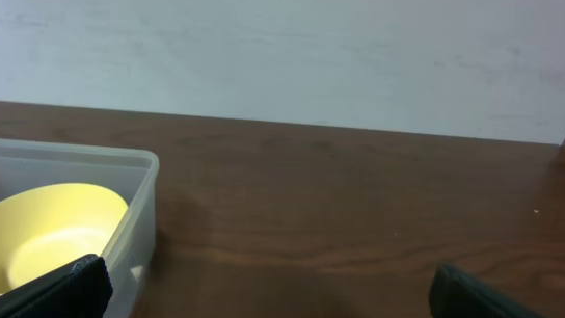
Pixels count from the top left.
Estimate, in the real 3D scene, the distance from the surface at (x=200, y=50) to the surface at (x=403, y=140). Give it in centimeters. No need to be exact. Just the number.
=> 38
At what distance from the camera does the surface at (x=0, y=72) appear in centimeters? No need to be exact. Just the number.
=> 55
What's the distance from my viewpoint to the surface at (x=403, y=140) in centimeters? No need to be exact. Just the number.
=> 60
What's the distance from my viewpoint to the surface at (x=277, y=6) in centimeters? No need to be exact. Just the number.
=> 52
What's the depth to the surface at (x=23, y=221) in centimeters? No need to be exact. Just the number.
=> 26
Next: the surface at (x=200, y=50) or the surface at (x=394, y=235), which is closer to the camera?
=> surface at (x=394, y=235)
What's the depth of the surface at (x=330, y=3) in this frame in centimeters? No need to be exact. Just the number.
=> 53
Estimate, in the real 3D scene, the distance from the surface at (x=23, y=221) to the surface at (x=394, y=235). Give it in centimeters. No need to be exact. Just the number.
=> 36
